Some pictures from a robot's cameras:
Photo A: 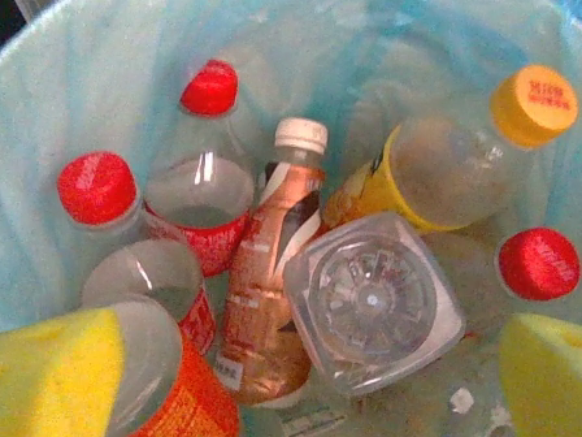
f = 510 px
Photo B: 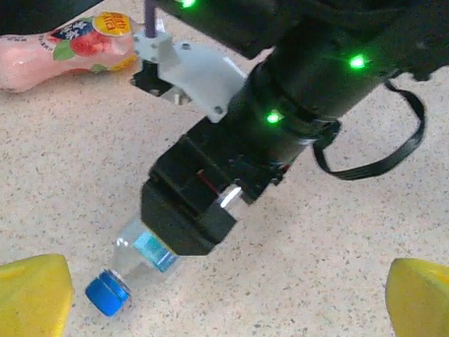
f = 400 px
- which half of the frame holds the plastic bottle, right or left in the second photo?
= left
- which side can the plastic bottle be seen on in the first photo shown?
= right
